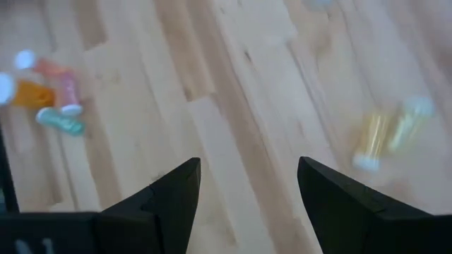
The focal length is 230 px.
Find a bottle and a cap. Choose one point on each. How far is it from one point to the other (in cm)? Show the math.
Bottle: pixel (22, 92), depth ~ 31.5 cm
Cap: pixel (8, 87), depth ~ 29.9 cm
Gap in the image plane ~ 0.6 cm
Depth gap = 31.5 - 29.9 = 1.6 cm
Total distance = sqrt(gap in the image plane**2 + depth gap**2) = sqrt(0.6**2 + 1.6**2) = 1.7 cm
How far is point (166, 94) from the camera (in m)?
0.330
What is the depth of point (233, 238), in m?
0.296
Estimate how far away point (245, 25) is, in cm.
31.7
